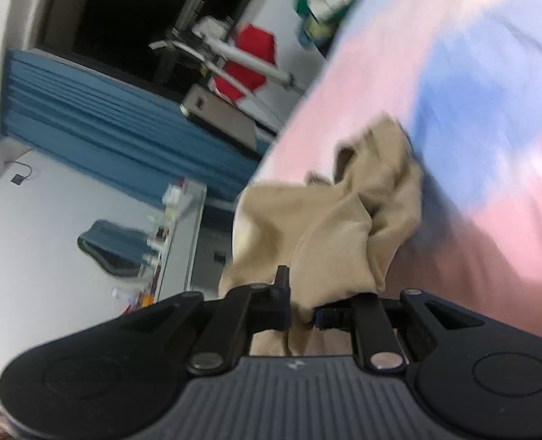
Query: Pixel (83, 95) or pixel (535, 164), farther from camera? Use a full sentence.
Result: Between pixel (83, 95) and pixel (535, 164), the more distant from the lens is pixel (83, 95).
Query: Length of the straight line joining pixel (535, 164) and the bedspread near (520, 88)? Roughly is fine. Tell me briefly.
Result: Straight-line distance, pixel (535, 164) to the bedspread near (520, 88): 0.1 m.
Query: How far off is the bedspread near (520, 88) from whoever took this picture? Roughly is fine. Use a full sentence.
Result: Judging by eye, the bedspread near (520, 88) is 0.2 m from the camera.
